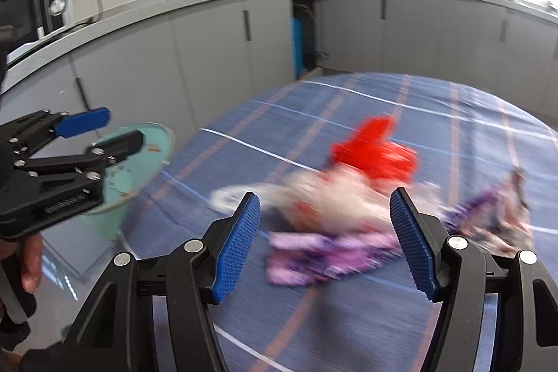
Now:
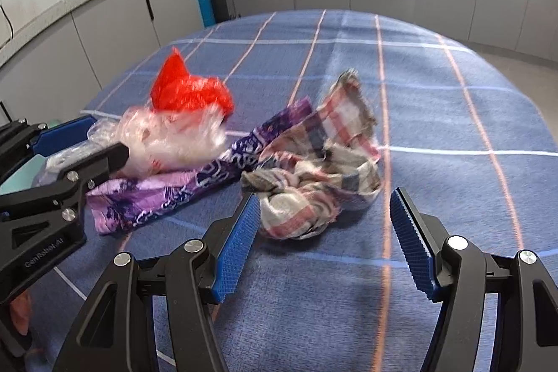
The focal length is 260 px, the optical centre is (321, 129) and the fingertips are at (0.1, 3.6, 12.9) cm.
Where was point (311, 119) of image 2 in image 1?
[490, 202]
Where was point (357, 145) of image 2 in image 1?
[514, 223]
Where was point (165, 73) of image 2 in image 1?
[364, 134]
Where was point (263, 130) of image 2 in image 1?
[464, 208]
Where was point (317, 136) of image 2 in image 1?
[494, 215]
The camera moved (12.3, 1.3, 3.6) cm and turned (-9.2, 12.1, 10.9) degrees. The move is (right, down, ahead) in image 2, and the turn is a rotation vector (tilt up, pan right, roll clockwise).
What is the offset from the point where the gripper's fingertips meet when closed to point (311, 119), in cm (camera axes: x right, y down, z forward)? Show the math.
In image 1: (490, 202)
Lens distortion: too large to triangulate
Estimated depth: about 18.3 cm
Right of the camera = (x - centre x) * depth / focal length = (311 - 321) * 18.3 / 260 = -0.7 cm
Down from the camera = (y - centre y) * depth / focal length = (119 - 129) * 18.3 / 260 = -0.7 cm
From the fingertips = (right, down, depth) - fingertips = (-0.7, -0.7, 18.3) - (0.1, 3.6, 12.9) = (-0.8, -4.3, 5.4) cm
Would closing now pinch that exact spot? no
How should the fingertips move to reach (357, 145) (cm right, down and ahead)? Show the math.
In image 1: (514, 223)
Lens distortion: too large to triangulate
Estimated depth: about 19.1 cm
Right of the camera = (x - centre x) * depth / focal length = (357 - 321) * 19.1 / 260 = 2.6 cm
Down from the camera = (y - centre y) * depth / focal length = (145 - 129) * 19.1 / 260 = 1.2 cm
From the fingertips = (right, down, depth) - fingertips = (2.6, 1.2, 19.1) - (0.1, 3.6, 12.9) = (2.5, -2.4, 6.2) cm
Would closing now pinch that exact spot? no
